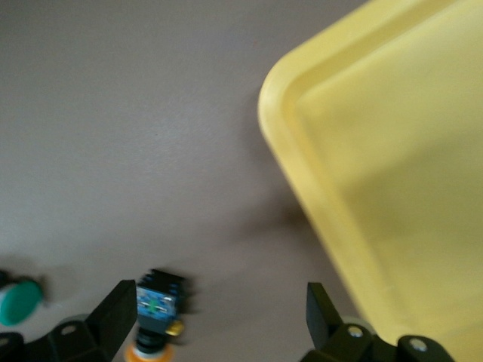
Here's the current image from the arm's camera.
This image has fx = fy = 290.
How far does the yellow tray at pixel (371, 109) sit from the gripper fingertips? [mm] 151
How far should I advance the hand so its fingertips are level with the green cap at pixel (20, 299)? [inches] 3.7
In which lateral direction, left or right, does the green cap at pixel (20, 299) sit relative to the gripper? left
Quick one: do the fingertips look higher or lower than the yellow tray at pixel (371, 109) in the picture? lower
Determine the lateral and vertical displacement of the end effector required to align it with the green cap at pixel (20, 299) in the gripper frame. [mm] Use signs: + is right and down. -190, 58
